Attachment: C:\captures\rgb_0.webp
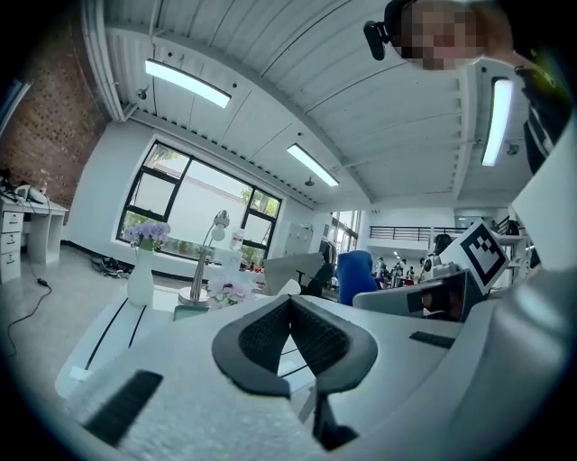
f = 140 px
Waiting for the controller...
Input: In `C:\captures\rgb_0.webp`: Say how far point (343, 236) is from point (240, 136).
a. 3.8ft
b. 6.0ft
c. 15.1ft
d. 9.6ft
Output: c
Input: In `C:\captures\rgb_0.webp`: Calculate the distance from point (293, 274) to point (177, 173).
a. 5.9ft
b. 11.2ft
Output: b
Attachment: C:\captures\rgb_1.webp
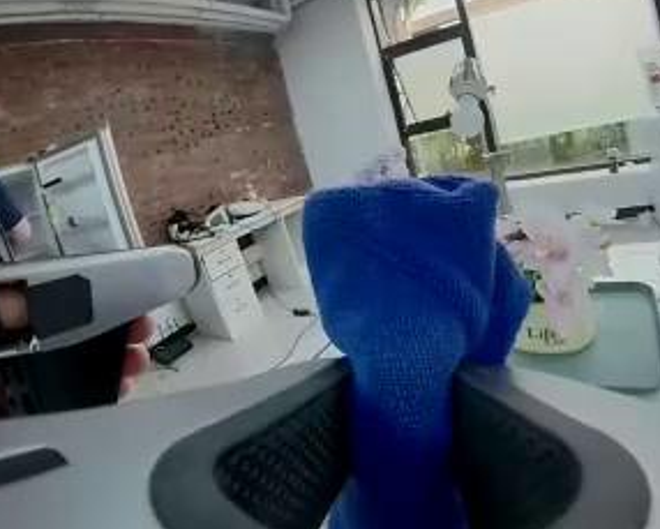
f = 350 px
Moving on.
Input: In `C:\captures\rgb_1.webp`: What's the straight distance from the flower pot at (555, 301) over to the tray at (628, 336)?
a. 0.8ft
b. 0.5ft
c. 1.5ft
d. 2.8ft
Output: b
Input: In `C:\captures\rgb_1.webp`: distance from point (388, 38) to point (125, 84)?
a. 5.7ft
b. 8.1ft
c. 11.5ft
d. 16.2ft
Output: b
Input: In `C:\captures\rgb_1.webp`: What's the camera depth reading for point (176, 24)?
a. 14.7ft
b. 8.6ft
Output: b
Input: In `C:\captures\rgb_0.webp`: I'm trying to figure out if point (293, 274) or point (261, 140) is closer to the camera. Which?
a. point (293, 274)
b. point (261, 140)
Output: b
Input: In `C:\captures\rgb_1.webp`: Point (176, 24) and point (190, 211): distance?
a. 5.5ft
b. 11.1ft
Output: a
